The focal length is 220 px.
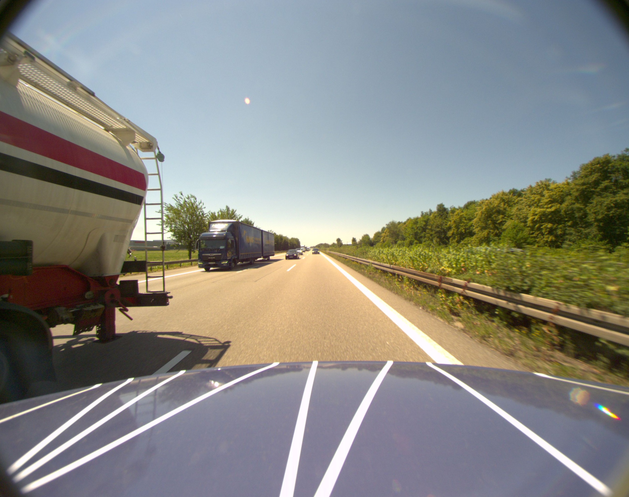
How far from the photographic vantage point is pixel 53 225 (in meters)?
2.44

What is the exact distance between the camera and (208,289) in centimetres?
956

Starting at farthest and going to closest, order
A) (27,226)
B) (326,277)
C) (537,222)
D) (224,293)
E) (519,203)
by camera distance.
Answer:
(519,203) → (537,222) → (326,277) → (224,293) → (27,226)

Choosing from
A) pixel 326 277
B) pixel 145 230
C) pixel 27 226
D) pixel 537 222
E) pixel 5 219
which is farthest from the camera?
pixel 537 222

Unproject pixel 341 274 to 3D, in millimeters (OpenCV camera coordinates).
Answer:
(1506, 1392, 12851)

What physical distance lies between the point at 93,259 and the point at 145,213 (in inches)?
39.5

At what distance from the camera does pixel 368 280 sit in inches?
429

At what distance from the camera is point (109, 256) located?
10.8ft

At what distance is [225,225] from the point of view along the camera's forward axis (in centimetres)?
1809

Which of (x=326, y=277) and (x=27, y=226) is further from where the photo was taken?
(x=326, y=277)

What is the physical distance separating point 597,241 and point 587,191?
7.34 metres

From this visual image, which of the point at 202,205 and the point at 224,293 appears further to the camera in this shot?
the point at 202,205

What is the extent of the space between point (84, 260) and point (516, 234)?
45.5 m

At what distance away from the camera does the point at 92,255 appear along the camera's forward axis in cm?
307

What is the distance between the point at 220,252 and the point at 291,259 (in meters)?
16.1

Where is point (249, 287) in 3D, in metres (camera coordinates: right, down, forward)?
(-2.87, 1.59, 9.58)

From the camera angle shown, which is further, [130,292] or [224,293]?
[224,293]

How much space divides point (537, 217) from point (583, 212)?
5.30m

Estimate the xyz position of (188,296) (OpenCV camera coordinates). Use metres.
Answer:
(-4.76, 1.69, 8.29)

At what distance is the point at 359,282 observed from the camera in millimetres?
10060

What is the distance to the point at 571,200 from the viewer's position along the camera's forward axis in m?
32.6

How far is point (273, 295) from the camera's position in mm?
7806

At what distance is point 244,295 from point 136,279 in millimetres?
4474
